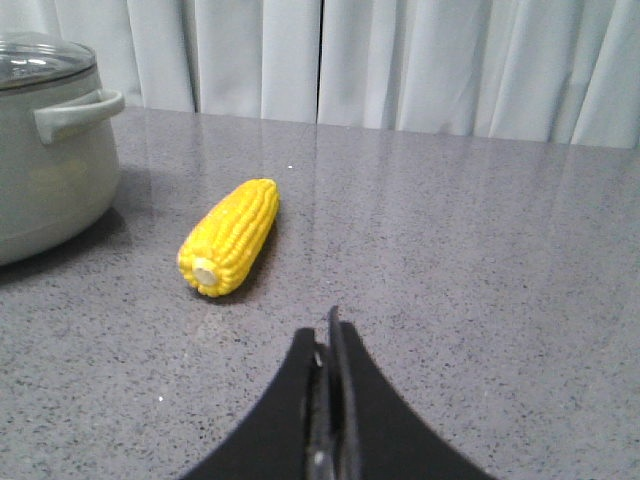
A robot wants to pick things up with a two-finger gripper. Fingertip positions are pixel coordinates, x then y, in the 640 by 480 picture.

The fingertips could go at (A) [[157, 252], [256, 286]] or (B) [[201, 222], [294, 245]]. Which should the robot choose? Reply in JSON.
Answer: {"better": "B", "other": "off_balance"}

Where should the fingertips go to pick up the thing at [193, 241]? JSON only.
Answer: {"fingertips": [[177, 246], [280, 269]]}

